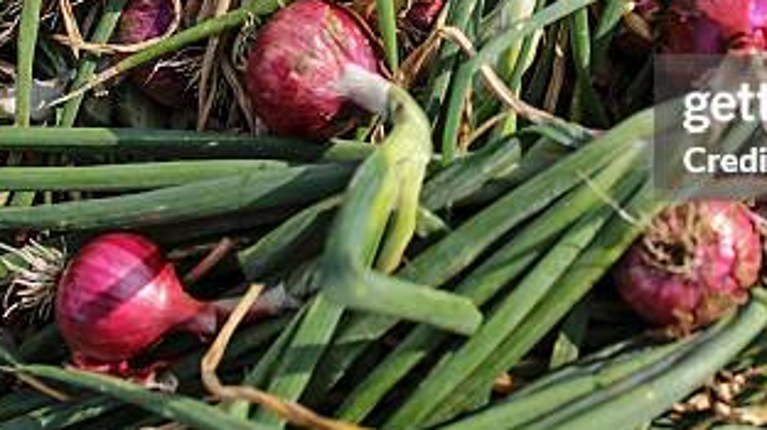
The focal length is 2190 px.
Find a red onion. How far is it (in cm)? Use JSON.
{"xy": [124, 301], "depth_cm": 74.4}
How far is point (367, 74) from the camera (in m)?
0.765
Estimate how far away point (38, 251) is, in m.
0.773
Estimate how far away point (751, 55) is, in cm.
75.1
